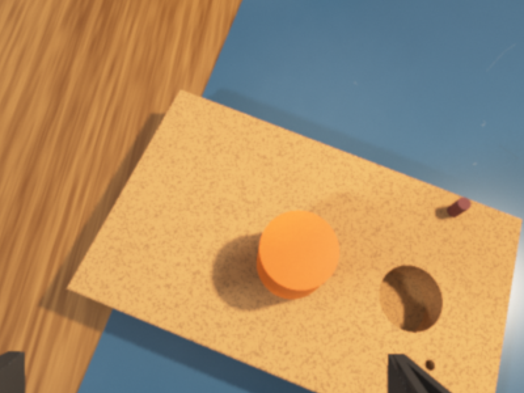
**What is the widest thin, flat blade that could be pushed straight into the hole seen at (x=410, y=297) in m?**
0.03 metres.

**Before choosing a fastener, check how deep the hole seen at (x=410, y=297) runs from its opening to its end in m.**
0.02 metres.

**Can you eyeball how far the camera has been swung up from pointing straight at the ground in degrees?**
20°.

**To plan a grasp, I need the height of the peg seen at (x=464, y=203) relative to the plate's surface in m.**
0.01 metres.

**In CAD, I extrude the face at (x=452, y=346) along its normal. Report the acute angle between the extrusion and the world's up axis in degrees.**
0°.

